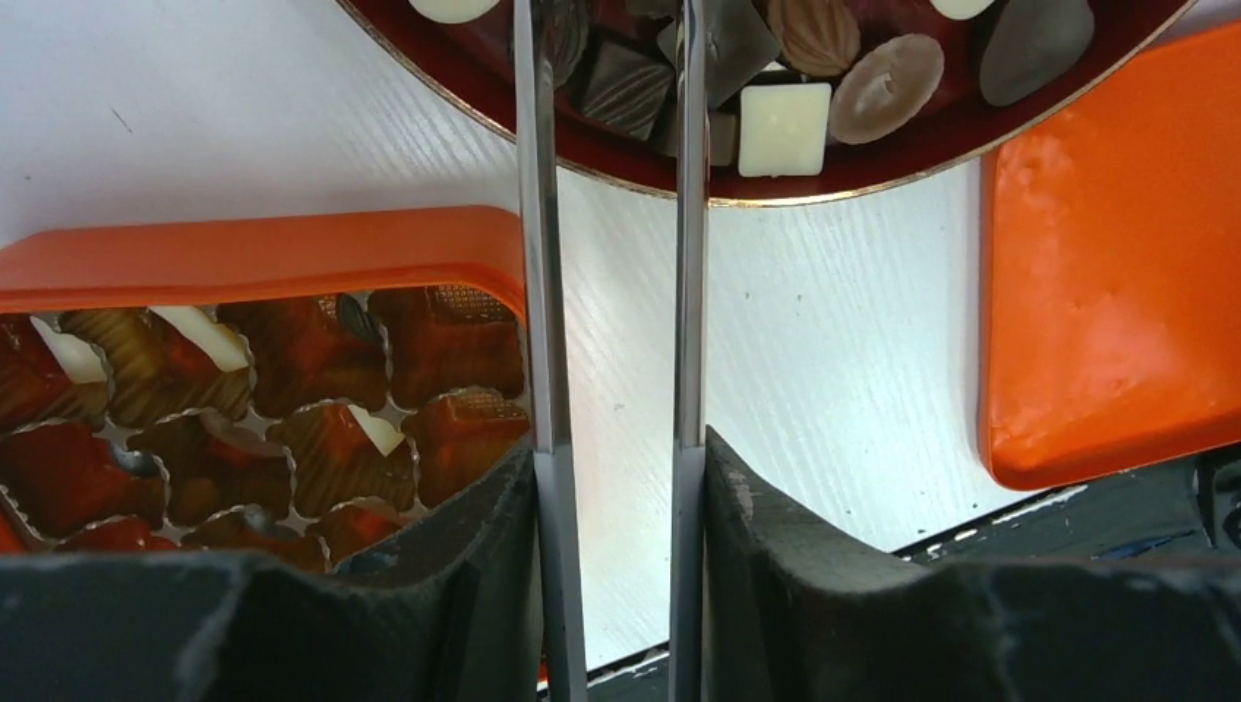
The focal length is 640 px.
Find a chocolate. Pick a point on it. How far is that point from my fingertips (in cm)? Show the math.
Where the fingertips would meet: pixel (622, 433), depth ≈ 14.9 cm
Chocolate: pixel (815, 29), depth ≈ 18.0 cm
Forward = object depth − fingertip depth = 18.0 − 14.9 = 3.1 cm
Right of the fingertips ≈ 5.5 cm
Down from the fingertips ≈ -11.1 cm
Distance = √(forward² + right² + down²) = √(3.1² + 5.5² + (-11.1)²) = 12.8 cm
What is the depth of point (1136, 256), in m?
0.243
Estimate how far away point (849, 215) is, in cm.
22.9
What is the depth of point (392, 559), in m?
0.072
